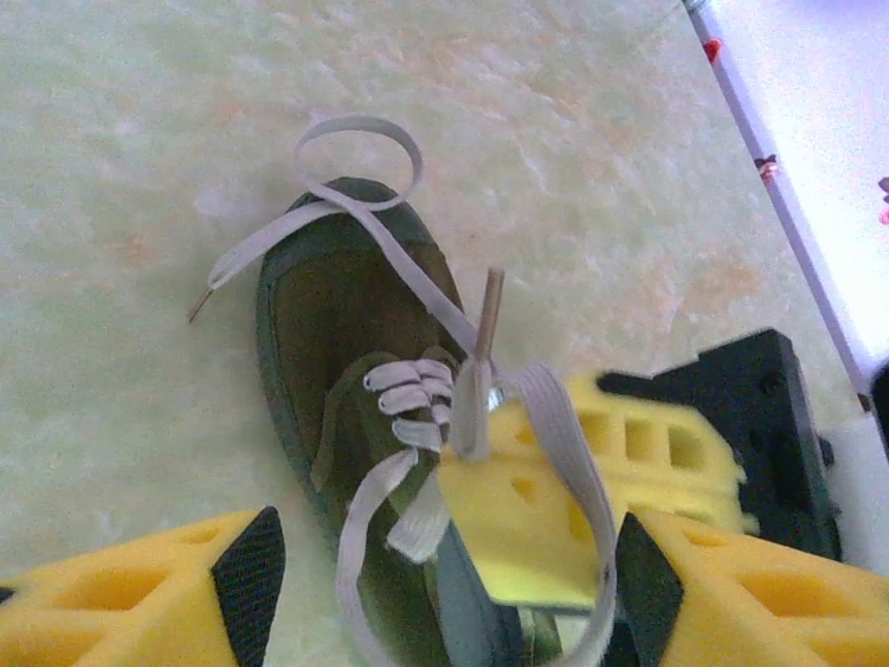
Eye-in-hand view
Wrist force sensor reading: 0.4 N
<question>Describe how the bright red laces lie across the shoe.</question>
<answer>The laces are white rather than red, and one loose end curls over the toe of the shoe.</answer>
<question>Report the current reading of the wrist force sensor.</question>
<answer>The wrist force sensor reads 0.4 N.</answer>
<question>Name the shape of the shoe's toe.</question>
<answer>Rounded</answer>
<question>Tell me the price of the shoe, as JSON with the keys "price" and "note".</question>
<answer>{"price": null, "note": "The price can't be told from the photo."}</answer>
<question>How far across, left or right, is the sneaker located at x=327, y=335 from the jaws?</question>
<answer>Left by 0.052 meters</answer>
